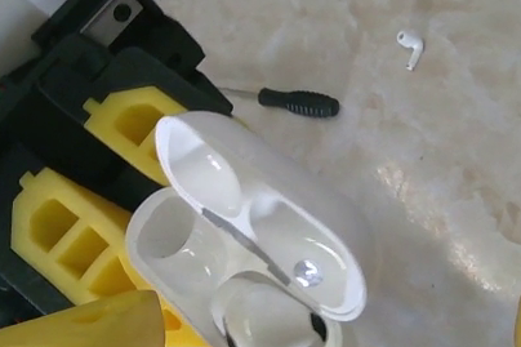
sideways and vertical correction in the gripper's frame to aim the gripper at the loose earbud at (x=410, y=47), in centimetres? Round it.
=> Right: 6 cm; down: 5 cm.
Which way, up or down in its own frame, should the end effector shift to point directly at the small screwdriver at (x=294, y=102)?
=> Down.
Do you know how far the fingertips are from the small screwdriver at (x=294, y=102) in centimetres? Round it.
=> 32 cm.
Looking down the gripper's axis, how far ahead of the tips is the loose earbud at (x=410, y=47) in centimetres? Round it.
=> 32 cm.
